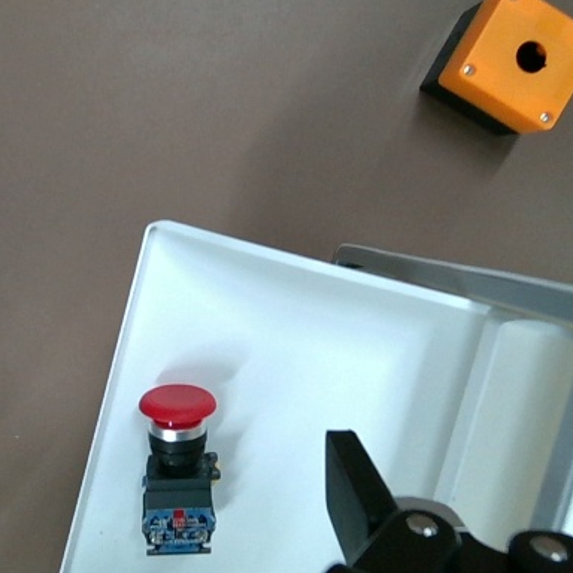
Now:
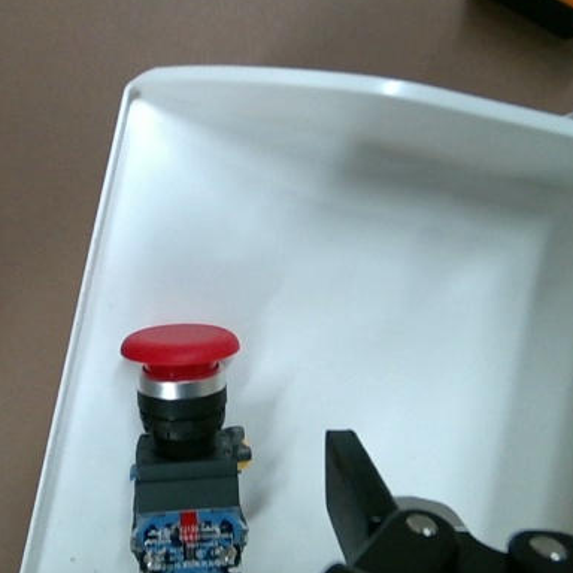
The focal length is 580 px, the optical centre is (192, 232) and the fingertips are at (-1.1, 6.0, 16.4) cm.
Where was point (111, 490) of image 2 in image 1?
[128, 490]
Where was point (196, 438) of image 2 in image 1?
[185, 465]
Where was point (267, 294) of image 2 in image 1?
[238, 367]
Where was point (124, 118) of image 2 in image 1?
[146, 244]
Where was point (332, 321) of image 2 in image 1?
[280, 385]
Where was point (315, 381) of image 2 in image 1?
[267, 423]
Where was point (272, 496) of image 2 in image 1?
[233, 497]
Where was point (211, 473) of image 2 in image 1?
[194, 486]
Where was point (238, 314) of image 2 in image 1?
[216, 379]
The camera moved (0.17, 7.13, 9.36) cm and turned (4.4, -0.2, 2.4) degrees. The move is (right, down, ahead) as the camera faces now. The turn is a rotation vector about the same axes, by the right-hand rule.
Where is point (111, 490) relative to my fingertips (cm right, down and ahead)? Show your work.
In image 1: (128, 490)
Lens distortion: small
Without the rotation = (128, 490) rotated by (-4.4, 0.2, -2.4) degrees = (140, 548)
Disparity in y = 548 - 490 = 58 px
Pixels from centre = 548 - 232 = 316 px
Depth = (focal length * move down - pixels from centre * move ahead) / disparity = (580 * 7.13 - 316 * 9.36) / 58 = (4135.4 - 2957.76) / 58 = 1177.64 / 58 = 20.3 cm
Right of the camera = (x - centre x) * depth / focal length = (111 - 192) * 20.3 / 580 = -2.8 cm
Down from the camera = (y - centre y) * depth / focal length = (490 - 232) * 20.3 / 580 = 9.0 cm
Offset = (right, down, depth) - fingertips = (-2.8, 9.0, 20.3) - (-1.1, 6.0, 16.4) = (-1.7, 3.0, 3.9) cm
Between the fingers? no
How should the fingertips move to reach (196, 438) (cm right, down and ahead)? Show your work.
In image 1: (185, 465)
Lens distortion: small
Without the rotation = (185, 465) rotated by (-4.4, 0.2, -2.4) degrees = (198, 519)
Disparity in y = 519 - 438 = 81 px
Pixels from centre = 519 - 232 = 287 px
Depth = (focal length * move down - pixels from centre * move ahead) / disparity = (580 * 7.13 - 287 * 9.36) / 81 = (4135.4 - 2686.32) / 81 = 1449.08 / 81 = 17.9 cm
Right of the camera = (x - centre x) * depth / focal length = (196 - 192) * 17.9 / 580 = 0.1 cm
Down from the camera = (y - centre y) * depth / focal length = (438 - 232) * 17.9 / 580 = 6.4 cm
Offset = (right, down, depth) - fingertips = (0.1, 6.4, 17.9) - (-1.1, 6.0, 16.4) = (1.2, 0.4, 1.5) cm
Between the fingers? maybe
